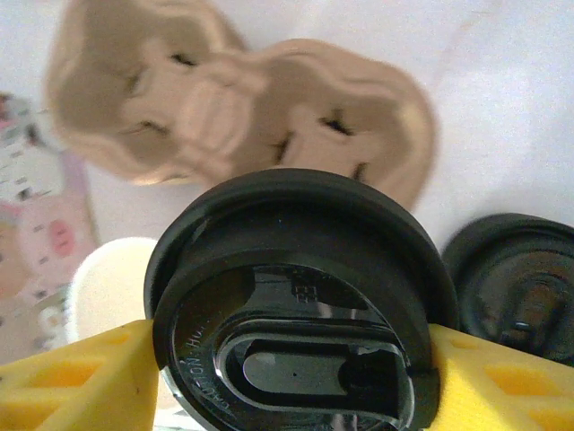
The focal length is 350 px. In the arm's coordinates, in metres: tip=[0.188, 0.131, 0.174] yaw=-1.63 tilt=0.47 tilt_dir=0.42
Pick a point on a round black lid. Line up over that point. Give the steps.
Round black lid: at (296, 269)
Spot straight below the gripper: (290, 341)
Error right in the picture: about 0.005 m
Error up in the picture: about 0.023 m
Picture right, in the arm's axes = (cos(yaw), sin(yaw)) = (cos(-1.63), sin(-1.63)) = (-0.059, -0.998)
Picture up, in the arm's axes = (-sin(yaw), cos(yaw)) = (0.998, -0.059)
Move = error right * picture right + error up * picture up = 0.005 * (-0.059, -0.998) + 0.023 * (0.998, -0.059) = (0.023, -0.006) m
Target = tip + move = (0.188, 0.131) + (0.023, -0.006) = (0.211, 0.125) m
Length of the move = sqrt(0.023^2 + (-0.006)^2) = 0.024 m
Lined up to begin with (within 0.02 m)? 0.024 >= 0.02, so no
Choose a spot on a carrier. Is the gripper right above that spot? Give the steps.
Carrier: at (243, 118)
Spot straight below the gripper: (290, 341)
Error right in the picture: about -0.044 m
Error up in the picture: about 0.079 m
Picture right, in the arm's axes = (cos(yaw), sin(yaw)) = (cos(-1.63), sin(-1.63)) = (-0.059, -0.998)
Picture up, in the arm's axes = (-sin(yaw), cos(yaw)) = (0.998, -0.059)
Move = error right * picture right + error up * picture up = -0.044 * (-0.059, -0.998) + 0.079 * (0.998, -0.059) = (0.081, 0.039) m
Target = tip + move = (0.188, 0.131) + (0.081, 0.039) = (0.269, 0.170) m
Length of the move = sqrt(0.081^2 + 0.039^2) = 0.090 m
Lined up (within 0.02 m)? 0.090 >= 0.02, so no
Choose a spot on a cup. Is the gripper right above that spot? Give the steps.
Cup: at (108, 292)
Spot straight below the gripper: (290, 341)
Error right in the picture: about -0.112 m
Error up in the picture: about -0.011 m, ignoring height (the point only appears above the landing spot because of the viewpoint)
Picture right, in the arm's axes = (cos(yaw), sin(yaw)) = (cos(-1.63), sin(-1.63)) = (-0.059, -0.998)
Picture up, in the arm's axes = (-sin(yaw), cos(yaw)) = (0.998, -0.059)
Move = error right * picture right + error up * picture up = -0.112 * (-0.059, -0.998) + (-0.011) * (0.998, -0.059) = (-0.004, 0.112) m
Target = tip + move = (0.188, 0.131) + (-0.004, 0.112) = (0.184, 0.243) m
Length of the move = sqrt((-0.004)^2 + 0.112^2) = 0.112 m
Lined up (within 0.02 m)? 0.112 >= 0.02, so no
